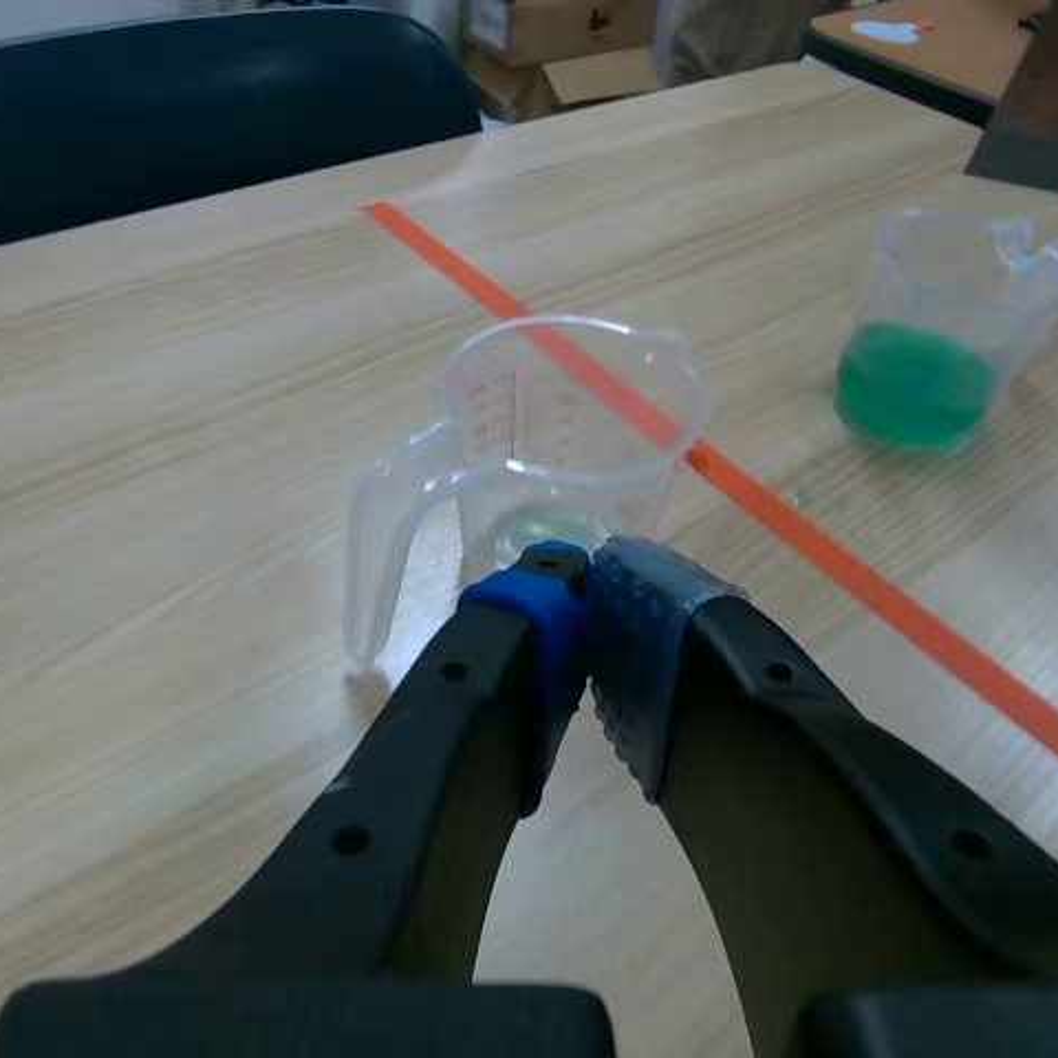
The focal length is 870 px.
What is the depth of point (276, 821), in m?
0.277
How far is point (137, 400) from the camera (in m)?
0.416
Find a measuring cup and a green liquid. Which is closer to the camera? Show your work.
Measuring cup: pixel (556, 490), depth ≈ 28.0 cm
Green liquid: pixel (915, 386), depth ≈ 40.8 cm
Depths: 28.0 < 40.8
Closer to the camera: measuring cup
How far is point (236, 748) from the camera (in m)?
0.293
